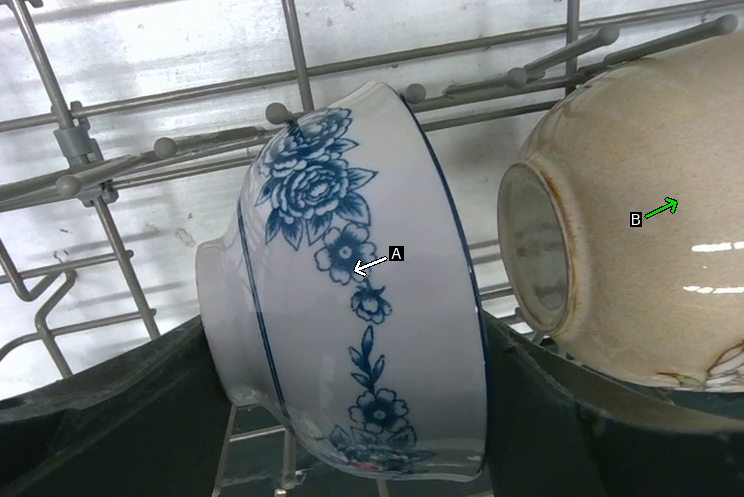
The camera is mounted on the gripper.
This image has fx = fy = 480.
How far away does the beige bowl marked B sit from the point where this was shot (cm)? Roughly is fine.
12 cm or so.
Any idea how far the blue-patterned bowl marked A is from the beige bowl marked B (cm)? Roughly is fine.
I'd say 8 cm.
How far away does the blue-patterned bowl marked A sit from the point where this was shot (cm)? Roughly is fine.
Maybe 10 cm.
